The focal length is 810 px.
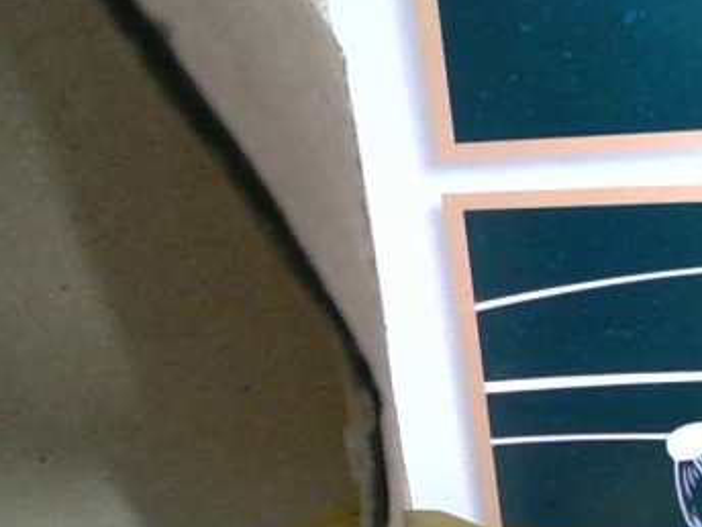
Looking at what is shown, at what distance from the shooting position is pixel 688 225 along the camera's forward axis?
431 mm

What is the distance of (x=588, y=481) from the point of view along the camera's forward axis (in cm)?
57.7

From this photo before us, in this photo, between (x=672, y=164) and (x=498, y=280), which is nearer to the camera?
(x=672, y=164)

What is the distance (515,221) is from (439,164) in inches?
2.17

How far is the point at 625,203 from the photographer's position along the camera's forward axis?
0.429 metres

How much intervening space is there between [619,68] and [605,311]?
15.6 cm

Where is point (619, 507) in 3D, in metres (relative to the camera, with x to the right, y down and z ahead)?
(0.197, 0.179, 0.588)

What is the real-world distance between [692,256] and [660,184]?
52mm

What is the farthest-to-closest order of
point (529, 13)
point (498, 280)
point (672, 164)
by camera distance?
point (498, 280) > point (672, 164) > point (529, 13)

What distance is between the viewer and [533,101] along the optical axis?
0.404 metres

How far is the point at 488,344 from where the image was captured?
512 millimetres

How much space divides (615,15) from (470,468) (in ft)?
1.140

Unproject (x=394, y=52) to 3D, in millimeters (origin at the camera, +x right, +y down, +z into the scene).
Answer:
(22, -105, 401)

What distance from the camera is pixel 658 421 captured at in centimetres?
52.7

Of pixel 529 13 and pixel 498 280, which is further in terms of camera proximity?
pixel 498 280

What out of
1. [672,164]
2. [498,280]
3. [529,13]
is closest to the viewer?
[529,13]

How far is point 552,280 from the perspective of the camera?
1.547 feet

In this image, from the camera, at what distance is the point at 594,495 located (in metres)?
0.585

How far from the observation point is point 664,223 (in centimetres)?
43.3

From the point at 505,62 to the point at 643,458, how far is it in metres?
0.307

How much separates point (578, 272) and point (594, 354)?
2.59 inches

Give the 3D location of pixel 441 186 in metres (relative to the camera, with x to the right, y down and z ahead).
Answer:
(0.050, -0.042, 0.445)

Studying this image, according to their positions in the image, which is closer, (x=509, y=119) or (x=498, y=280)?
(x=509, y=119)
